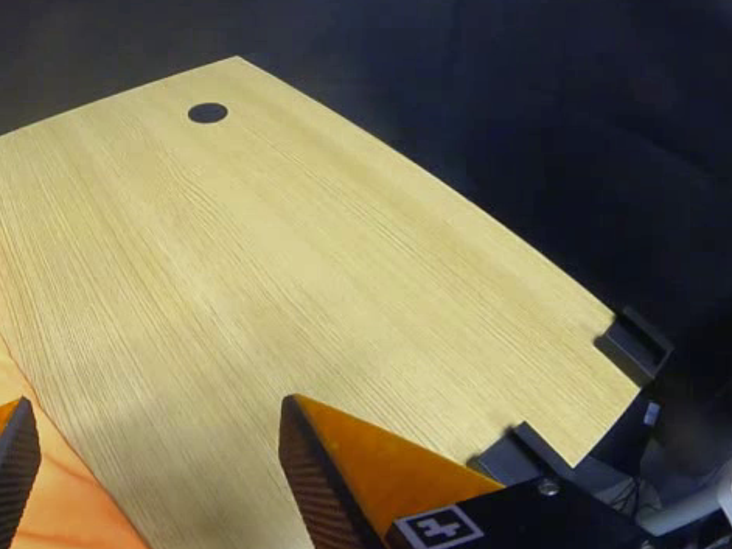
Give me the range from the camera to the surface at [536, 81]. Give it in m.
The range from the camera to the surface at [536, 81] is 0.63 m.
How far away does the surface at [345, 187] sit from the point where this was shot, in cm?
In camera coordinates, the surface at [345, 187] has a depth of 50 cm.
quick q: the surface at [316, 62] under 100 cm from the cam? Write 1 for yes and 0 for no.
1
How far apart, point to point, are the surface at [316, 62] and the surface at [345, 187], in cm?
The direct distance between the surface at [316, 62] and the surface at [345, 187] works out to 39 cm.
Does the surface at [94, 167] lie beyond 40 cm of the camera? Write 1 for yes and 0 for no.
1
